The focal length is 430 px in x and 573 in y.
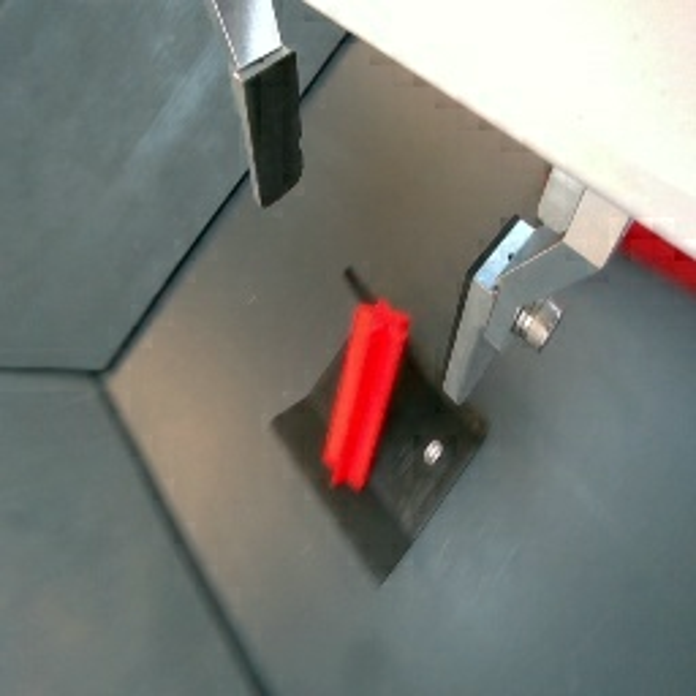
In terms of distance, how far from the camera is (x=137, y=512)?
0.365 metres

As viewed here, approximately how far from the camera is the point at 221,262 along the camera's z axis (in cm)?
40.7

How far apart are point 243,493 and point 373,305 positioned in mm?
177

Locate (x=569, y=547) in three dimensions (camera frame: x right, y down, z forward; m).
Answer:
(0.156, 0.102, 0.286)

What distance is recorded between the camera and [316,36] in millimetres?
399

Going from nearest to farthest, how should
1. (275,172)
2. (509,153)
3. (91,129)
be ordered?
1. (275,172)
2. (509,153)
3. (91,129)

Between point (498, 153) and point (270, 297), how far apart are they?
0.216 m

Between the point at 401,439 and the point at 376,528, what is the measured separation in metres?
0.054

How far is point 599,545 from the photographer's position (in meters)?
0.282

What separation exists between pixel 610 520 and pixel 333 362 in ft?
0.702

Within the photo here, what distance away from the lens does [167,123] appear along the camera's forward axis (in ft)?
1.257

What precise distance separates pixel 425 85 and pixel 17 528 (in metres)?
0.437

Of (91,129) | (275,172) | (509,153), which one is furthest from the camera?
(91,129)

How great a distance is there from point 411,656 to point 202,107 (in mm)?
386

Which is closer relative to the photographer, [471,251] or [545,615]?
[545,615]

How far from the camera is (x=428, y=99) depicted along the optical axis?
1.230 ft

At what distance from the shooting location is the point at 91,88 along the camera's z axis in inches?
14.28

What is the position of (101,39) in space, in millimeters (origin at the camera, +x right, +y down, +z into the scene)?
(-202, -196, 356)

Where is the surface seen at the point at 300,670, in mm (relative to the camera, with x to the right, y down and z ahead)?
(-30, 185, 322)

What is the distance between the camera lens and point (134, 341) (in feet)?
1.381

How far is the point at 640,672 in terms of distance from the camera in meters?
0.264

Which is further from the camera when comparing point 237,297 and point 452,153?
point 237,297
